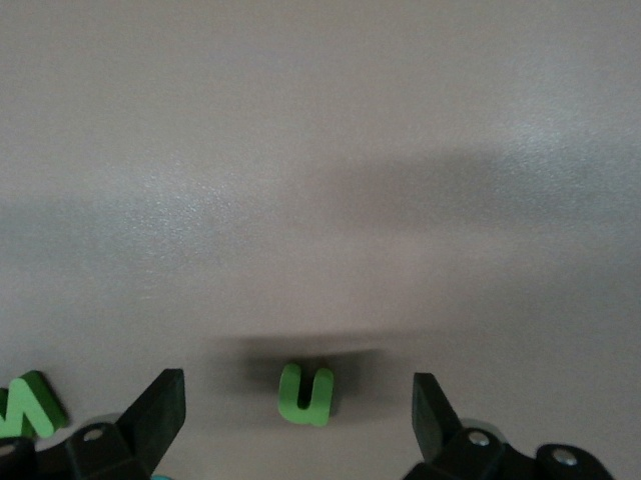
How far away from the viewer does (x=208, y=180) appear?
17.3 centimetres

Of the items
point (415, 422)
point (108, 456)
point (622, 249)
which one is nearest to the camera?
point (108, 456)

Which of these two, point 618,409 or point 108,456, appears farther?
point 618,409

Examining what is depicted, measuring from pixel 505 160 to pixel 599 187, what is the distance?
0.134 feet

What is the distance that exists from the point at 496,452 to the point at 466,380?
79 mm

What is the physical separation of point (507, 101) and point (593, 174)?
0.05 m

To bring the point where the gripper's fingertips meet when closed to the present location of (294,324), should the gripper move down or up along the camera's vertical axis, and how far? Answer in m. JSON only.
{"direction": "up", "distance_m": 0.026}

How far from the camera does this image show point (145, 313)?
0.594ft

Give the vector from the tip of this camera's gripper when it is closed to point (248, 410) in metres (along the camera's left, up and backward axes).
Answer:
(0.025, -0.017, -0.019)

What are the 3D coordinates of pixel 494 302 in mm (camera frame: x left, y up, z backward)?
(-75, -26, -170)

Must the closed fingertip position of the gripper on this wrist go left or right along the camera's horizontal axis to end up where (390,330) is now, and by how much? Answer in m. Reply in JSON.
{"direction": "right", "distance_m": 0.040}

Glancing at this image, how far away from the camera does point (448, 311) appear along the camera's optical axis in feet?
0.56

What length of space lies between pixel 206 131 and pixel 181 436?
145mm

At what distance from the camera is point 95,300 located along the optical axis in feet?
0.60

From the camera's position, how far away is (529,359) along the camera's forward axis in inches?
6.76

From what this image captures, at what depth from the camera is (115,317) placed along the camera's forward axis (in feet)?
0.60

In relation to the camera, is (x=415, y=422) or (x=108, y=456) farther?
(x=415, y=422)

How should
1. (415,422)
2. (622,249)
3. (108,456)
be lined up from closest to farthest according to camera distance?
(108,456)
(415,422)
(622,249)

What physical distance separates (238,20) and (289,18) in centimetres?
2.2

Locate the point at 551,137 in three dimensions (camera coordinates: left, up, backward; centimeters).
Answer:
(-9.5, 4.5, -16.1)

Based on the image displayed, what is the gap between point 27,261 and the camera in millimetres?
182

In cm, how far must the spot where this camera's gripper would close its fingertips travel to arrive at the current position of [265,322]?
3.4

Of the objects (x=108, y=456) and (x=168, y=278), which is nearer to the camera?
(x=108, y=456)

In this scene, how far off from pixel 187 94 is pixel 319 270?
0.10 metres

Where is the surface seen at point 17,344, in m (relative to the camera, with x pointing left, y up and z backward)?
(0.149, -0.049, -0.187)

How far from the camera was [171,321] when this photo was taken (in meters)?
0.18

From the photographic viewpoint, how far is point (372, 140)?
0.17 meters
